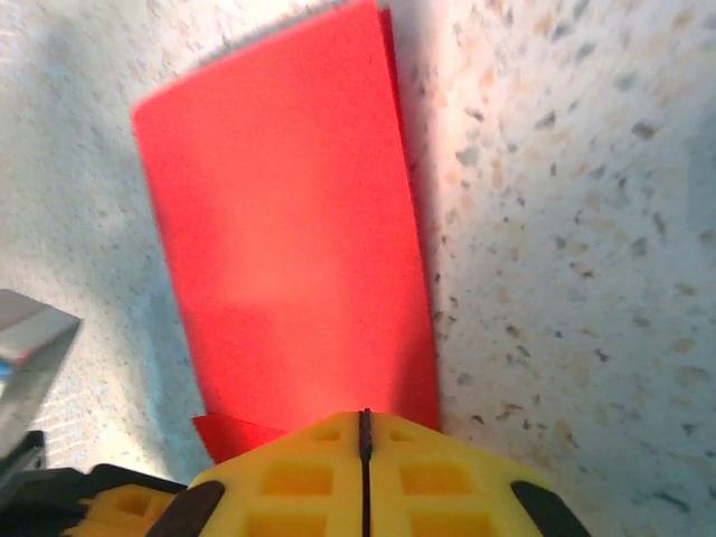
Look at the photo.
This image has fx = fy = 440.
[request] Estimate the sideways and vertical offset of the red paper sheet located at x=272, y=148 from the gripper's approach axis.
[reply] Move 2.3 cm left and 5.2 cm up.
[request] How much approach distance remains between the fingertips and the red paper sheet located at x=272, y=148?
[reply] Roughly 4.4 cm ahead of the tips.
